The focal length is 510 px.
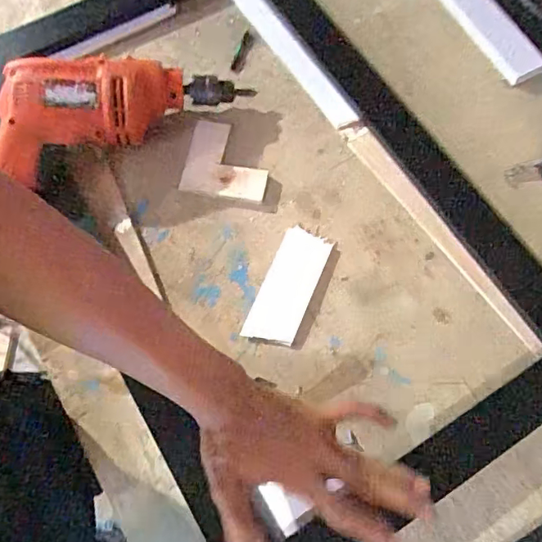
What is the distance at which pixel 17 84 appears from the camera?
1.711 feet

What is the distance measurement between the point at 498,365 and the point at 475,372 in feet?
0.075

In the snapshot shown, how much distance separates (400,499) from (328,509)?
5.4 centimetres

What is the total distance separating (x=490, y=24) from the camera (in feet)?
1.967

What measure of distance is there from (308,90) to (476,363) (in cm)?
36.2

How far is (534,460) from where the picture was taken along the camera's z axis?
16.96 inches

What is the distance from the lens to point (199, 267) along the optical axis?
53.9 centimetres

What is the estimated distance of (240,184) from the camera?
557 millimetres

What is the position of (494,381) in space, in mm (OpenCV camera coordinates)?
(209, 103, 464)

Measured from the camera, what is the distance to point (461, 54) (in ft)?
1.986

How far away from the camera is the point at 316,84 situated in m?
0.608

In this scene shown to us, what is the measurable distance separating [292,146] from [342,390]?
272mm

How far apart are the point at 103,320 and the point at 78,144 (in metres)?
0.269

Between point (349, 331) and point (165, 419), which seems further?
point (349, 331)

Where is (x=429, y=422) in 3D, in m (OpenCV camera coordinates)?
(0.145, 0.138, 0.456)

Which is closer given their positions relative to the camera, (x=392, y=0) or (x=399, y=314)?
(x=399, y=314)

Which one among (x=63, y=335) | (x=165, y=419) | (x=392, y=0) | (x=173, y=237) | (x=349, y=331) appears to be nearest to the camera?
(x=63, y=335)

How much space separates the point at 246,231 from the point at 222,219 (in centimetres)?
2.9

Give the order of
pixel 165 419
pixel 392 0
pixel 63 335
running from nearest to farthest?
pixel 63 335 → pixel 165 419 → pixel 392 0

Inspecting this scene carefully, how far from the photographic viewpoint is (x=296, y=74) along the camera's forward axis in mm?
619

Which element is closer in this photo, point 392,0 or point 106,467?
point 106,467

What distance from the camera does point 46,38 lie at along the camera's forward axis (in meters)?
0.651

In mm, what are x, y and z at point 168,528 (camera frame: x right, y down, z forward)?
(-86, 219, 444)
